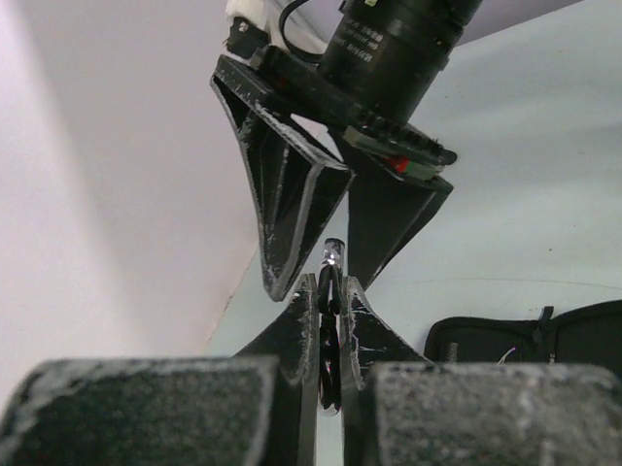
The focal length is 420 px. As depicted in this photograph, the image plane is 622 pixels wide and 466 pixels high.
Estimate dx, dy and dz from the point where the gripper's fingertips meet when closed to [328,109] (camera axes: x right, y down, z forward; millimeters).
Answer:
(0, -77, 45)

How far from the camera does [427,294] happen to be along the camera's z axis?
0.461 meters

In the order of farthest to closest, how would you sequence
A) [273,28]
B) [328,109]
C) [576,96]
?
[576,96] → [273,28] → [328,109]

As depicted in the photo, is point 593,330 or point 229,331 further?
point 229,331

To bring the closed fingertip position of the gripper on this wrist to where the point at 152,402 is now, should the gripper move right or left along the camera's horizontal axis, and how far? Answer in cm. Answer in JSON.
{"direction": "left", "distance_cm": 2.1}

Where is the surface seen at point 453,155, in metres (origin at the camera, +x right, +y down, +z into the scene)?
(0.193, -0.104, 0.552)

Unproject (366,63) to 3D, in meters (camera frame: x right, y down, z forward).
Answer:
(0.026, -0.079, 0.192)

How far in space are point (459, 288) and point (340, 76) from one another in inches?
12.05

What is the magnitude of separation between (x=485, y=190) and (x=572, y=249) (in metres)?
0.135

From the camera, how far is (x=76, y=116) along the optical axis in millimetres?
631

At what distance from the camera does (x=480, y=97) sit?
1.904ft

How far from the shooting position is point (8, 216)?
58.2 cm

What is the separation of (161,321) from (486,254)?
0.518 m

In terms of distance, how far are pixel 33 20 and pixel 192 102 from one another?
0.770 feet

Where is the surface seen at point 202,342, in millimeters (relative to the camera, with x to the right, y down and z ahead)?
(-186, 189, 737)

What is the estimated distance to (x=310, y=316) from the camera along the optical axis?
0.102 m

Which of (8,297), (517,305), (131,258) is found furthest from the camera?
(131,258)

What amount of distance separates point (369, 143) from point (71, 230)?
1.898 ft

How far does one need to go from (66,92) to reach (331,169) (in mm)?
605

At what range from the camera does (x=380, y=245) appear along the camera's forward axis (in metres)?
0.250

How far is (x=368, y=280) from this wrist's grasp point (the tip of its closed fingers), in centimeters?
10.9

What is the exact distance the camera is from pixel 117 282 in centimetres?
66.0

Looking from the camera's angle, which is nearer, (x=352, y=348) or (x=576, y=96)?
(x=352, y=348)

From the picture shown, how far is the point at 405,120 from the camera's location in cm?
20.8

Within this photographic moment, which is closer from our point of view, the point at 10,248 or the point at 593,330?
the point at 593,330

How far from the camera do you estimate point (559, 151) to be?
1.439ft

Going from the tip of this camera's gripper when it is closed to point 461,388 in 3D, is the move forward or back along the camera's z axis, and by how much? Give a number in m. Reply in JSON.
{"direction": "back", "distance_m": 0.117}
